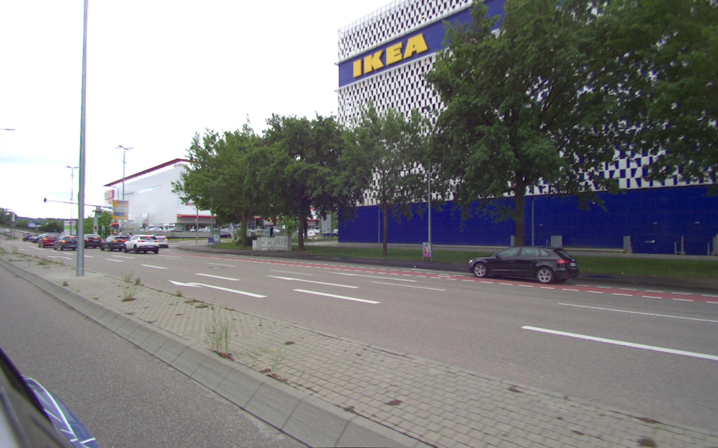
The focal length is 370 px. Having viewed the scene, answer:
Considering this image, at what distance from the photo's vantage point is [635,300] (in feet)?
32.5

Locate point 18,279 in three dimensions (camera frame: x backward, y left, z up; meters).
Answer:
(-11.78, 10.57, -1.74)

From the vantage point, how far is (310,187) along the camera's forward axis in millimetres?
29234

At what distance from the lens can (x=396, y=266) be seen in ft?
75.1

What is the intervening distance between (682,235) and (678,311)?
25365 millimetres

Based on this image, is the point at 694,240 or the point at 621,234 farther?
the point at 621,234

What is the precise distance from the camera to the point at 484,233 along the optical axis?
37.4m

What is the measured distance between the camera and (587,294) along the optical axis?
11.2m

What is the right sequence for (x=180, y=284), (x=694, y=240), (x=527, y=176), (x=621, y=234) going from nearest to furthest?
(x=180, y=284) → (x=527, y=176) → (x=694, y=240) → (x=621, y=234)

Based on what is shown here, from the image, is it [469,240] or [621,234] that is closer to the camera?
[621,234]

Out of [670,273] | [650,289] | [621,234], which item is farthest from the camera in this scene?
[621,234]

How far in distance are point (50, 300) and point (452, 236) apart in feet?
118

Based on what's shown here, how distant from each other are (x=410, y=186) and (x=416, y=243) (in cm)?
1639

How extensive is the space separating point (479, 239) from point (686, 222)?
15693mm

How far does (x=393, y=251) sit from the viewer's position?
33383mm

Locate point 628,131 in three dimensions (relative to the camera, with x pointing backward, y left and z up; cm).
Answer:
(-2061, -1521, 492)

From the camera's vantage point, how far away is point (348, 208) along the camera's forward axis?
34478 millimetres

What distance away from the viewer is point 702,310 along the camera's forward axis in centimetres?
869

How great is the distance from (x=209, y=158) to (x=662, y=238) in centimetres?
4325

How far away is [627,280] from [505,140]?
7.75 m

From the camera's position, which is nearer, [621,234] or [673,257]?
[673,257]

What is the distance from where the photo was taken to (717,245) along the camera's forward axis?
85.4 feet

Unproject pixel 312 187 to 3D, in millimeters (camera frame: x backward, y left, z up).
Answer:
(-28712, 3159, 2651)
